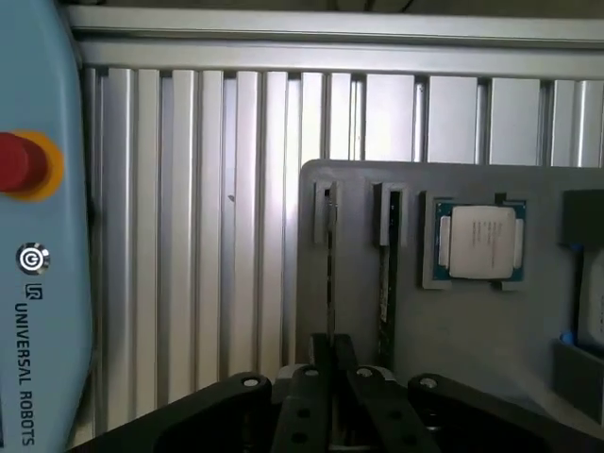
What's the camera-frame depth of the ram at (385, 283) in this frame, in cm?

Close to 21.5 cm.

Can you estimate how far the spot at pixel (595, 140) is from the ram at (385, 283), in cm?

Roughly 16.5 cm.

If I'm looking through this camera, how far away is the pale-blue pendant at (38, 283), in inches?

About 7.8 in from the camera.

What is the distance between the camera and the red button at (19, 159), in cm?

It's about 17.6 cm away.

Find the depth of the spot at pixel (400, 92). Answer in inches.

It's 9.1 in away.

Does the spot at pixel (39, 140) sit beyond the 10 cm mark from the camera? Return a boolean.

True

